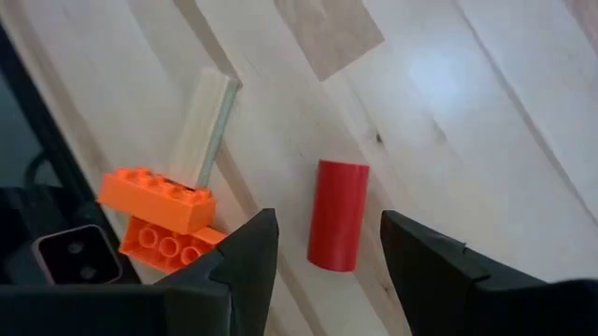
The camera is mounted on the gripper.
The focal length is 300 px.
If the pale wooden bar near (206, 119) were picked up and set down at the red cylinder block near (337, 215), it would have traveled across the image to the right.
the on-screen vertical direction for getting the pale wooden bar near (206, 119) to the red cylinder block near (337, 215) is down
